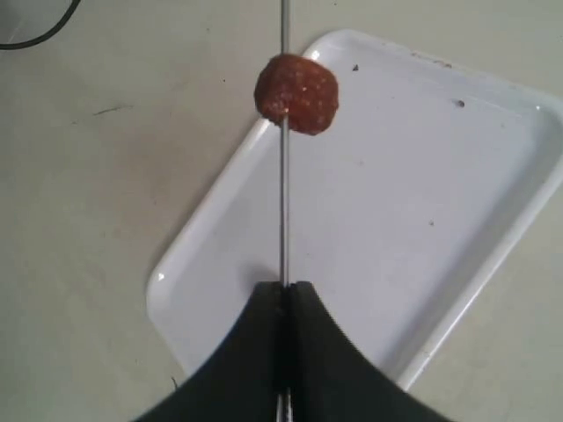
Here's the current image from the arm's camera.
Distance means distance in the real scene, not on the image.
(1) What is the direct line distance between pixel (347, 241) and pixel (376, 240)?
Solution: 2 centimeters
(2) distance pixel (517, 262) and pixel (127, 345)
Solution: 28 centimeters
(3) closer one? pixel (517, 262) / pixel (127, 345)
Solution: pixel (517, 262)
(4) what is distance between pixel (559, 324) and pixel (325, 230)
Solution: 13 centimeters
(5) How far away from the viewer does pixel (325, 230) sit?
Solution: 28 centimeters
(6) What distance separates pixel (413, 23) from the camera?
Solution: 30 centimeters
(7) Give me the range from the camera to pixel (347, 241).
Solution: 27 centimeters
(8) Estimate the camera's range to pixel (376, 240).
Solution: 26 centimeters
